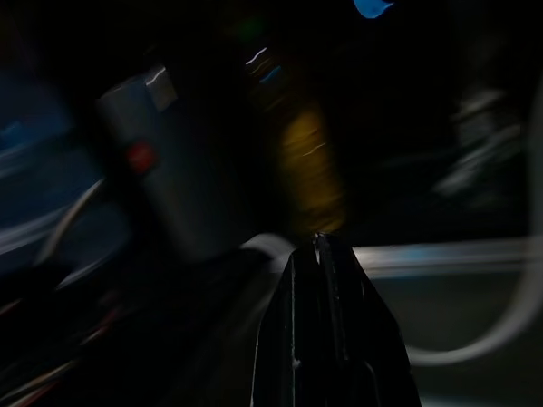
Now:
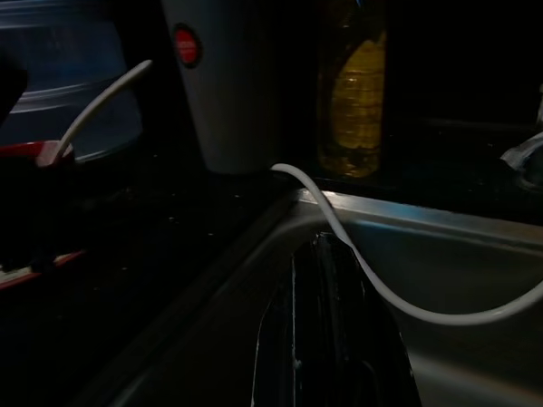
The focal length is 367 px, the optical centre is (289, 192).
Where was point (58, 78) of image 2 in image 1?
[42, 208]
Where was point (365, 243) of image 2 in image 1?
hidden
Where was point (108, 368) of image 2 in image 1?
out of view
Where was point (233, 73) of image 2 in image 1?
[188, 168]
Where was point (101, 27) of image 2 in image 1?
[75, 154]
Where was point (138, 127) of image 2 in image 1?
[125, 232]
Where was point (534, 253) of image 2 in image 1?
[506, 267]
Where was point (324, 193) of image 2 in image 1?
hidden
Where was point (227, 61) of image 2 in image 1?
[180, 159]
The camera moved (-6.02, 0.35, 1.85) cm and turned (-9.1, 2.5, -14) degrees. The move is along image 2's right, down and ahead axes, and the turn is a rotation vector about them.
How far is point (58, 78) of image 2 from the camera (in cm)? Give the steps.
In image 1: (42, 208)
Lens distortion: small
With the camera's turn undone = (42, 208) rotated by (9.1, -2.5, 14) degrees = (24, 84)
Parallax in x = 24 - 58 = -34 px
Pixels from centre = 24 - 289 = -265 px
Depth = (focal length · move right - pixels from centre · move ahead) / parallax = (367 · (-6.02) - (-265) · 1.85) / (-34) = (-2209.34 - (-490.25)) / (-34) = -1719.09 / (-34) = 50.6 cm
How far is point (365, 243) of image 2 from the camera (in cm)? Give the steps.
In image 1: hidden, so can't triangulate
Estimated depth ≈ 41.6 cm
